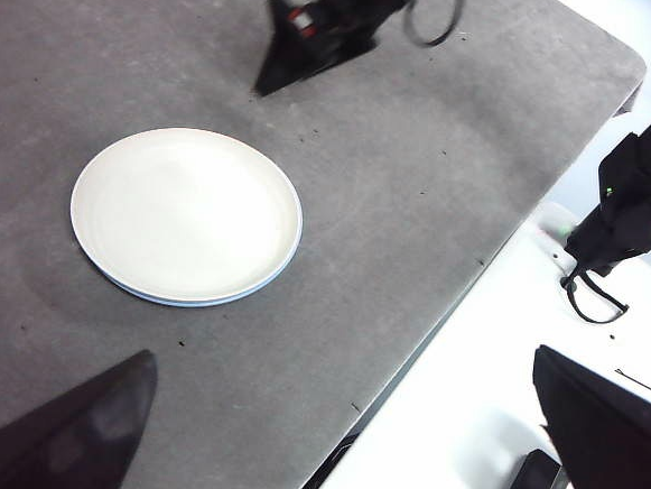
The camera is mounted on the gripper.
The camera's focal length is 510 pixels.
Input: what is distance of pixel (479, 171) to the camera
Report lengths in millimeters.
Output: 633
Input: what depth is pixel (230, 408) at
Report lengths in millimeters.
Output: 421
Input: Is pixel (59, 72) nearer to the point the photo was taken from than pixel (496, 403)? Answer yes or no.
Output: no
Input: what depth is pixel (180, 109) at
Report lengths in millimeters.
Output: 590
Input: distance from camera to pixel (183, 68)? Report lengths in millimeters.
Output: 627
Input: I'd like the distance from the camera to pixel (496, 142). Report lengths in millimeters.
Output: 669
